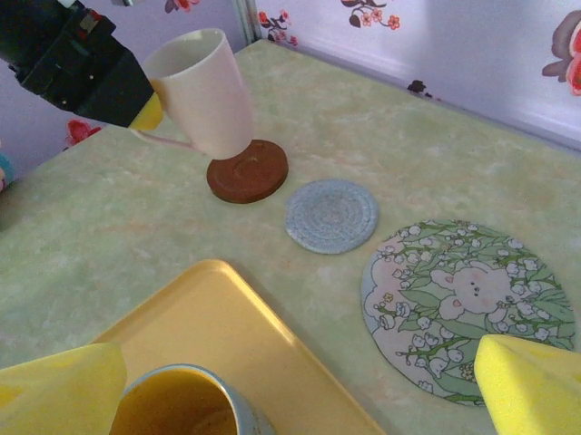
Query: Estimate the distance from the camera to the spot at <149, 154>. Use a full sentence.
Result: Measured from the camera, the spot at <149, 154> is 53.5 centimeters away.
Query: Is the spot at <36, 227> more in the foreground than the spot at <98, 157>?
Result: yes
Query: Give me the depth of the spot at <326, 323>. Use a full sentence.
Result: The range from the camera to the spot at <326, 323> is 33.0 centimeters.
Query: Judge whether the spot at <57, 24> lies more than 9.4 centimeters away from the camera.
Result: yes
Query: What depth does the camera see the spot at <180, 178> at? Use a full sentence.
Result: From where the picture was taken, the spot at <180, 178> is about 48.9 centimeters away.
Query: depth from camera for the spot at <471, 252>
Use a full sentence.
Result: The image puts the spot at <471, 252> at a depth of 35.0 centimeters.
Query: Not the pixel distance, the real one: how far is the spot at <98, 157> from the spot at <180, 178>? Use a full sentence.
Result: In the real scene, the spot at <98, 157> and the spot at <180, 178> are separated by 16.8 centimeters, point to point.
